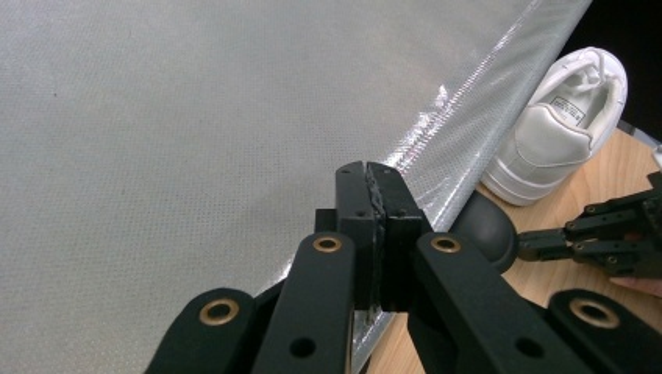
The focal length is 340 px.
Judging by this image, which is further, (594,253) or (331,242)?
(594,253)

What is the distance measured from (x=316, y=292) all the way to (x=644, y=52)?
66.5 cm

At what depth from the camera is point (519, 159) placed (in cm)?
31.6

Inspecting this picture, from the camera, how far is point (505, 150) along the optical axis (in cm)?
32.5

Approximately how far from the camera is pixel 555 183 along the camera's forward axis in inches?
12.85

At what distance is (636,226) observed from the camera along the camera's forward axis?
273mm

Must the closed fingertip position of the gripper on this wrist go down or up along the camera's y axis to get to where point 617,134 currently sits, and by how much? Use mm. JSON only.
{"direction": "up", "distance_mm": 70}

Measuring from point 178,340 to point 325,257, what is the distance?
0.101 feet

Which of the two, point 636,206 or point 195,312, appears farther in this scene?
point 636,206

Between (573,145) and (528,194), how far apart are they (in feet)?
0.21

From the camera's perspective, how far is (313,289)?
63 mm

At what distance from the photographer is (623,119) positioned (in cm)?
48.3

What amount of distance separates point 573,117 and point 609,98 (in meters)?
0.03

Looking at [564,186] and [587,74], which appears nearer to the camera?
[587,74]

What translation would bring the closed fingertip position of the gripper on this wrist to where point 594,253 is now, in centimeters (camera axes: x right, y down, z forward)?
(21.2, 5.4, 17.2)

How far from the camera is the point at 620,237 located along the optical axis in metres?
0.28

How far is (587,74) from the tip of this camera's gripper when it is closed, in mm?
369

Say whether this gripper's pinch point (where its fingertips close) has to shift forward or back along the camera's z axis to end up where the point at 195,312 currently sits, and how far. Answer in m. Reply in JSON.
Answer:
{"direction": "back", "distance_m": 0.052}

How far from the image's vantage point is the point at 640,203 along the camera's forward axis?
0.27 meters

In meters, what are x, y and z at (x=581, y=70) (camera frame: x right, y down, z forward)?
(0.259, -0.120, 0.347)

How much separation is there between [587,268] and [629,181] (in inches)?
5.89

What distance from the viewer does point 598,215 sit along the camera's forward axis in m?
0.29

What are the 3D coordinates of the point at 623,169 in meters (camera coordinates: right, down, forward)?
(0.356, -0.022, 0.409)

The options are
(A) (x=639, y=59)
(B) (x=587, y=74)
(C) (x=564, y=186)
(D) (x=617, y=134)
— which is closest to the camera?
(B) (x=587, y=74)

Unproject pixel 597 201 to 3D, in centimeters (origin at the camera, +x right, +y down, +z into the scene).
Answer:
(29.8, 1.6, 37.7)

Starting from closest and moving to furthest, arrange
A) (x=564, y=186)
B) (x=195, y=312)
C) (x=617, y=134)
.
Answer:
(x=195, y=312) < (x=564, y=186) < (x=617, y=134)

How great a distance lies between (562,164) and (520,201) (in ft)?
0.19
